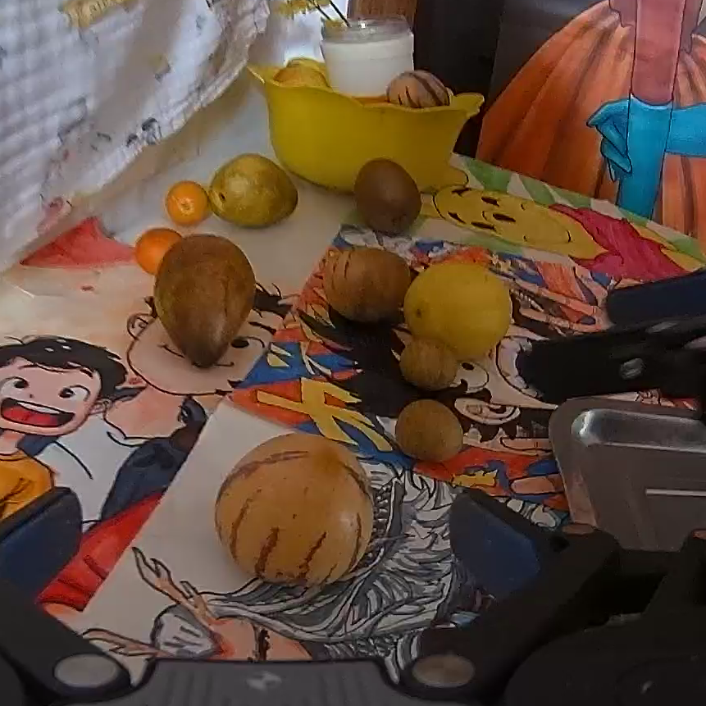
Toward the greenish pear, the pointed brown fruit at column 204, row 298 must move in the image in this vertical direction: up.
The pointed brown fruit at column 204, row 298 is the target; the vertical direction the white jar needs to travel in the image is down.
For it to be horizontally centred in the picture, the pointed brown fruit at column 204, row 298 would have to travel to the right.
Measured against the greenish pear, the yellow bowl at column 362, row 138 falls to the right in the image.
Along the image's vertical axis, the striped tan melon-like fruit at column 295, row 507 is displaced from the pointed brown fruit at column 204, row 298 in this direction: down.
